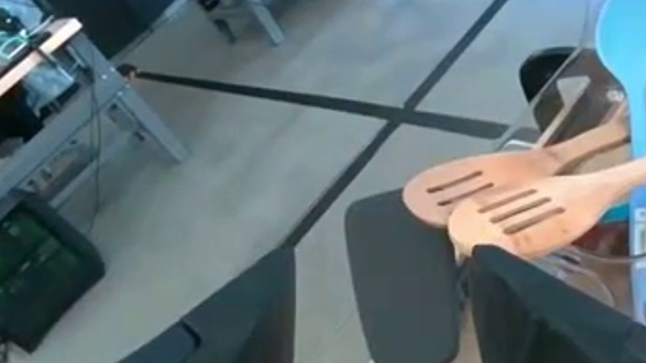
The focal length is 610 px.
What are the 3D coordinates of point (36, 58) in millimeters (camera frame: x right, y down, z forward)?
(-1214, -521, 2570)

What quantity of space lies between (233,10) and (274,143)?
159.2cm

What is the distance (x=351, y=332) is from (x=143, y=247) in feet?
4.38

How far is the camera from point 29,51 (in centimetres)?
260.7

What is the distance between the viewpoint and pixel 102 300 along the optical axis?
2559 millimetres

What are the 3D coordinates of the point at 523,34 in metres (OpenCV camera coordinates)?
(0.755, -0.555, 2.260)

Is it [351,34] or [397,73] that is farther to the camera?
[351,34]

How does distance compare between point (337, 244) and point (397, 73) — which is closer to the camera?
point (337, 244)

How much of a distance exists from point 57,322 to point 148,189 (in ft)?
2.55

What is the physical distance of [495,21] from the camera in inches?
95.73

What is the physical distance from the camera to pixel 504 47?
2.27 meters

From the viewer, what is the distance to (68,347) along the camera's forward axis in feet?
8.00

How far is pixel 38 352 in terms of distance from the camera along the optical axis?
8.302 ft

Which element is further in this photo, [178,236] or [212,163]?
[212,163]

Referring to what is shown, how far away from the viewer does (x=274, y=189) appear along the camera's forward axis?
2.44 m

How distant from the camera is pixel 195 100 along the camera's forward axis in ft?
11.90

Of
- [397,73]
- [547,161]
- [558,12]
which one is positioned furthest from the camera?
[397,73]

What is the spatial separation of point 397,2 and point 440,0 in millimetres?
304

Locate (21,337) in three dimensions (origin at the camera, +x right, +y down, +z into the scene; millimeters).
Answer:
(-1259, 652, 2551)

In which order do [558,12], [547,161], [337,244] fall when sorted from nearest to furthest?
[547,161], [337,244], [558,12]

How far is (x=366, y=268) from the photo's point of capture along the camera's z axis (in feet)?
1.35

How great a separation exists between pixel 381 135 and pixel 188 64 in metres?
2.30

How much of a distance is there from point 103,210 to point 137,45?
7.665 feet
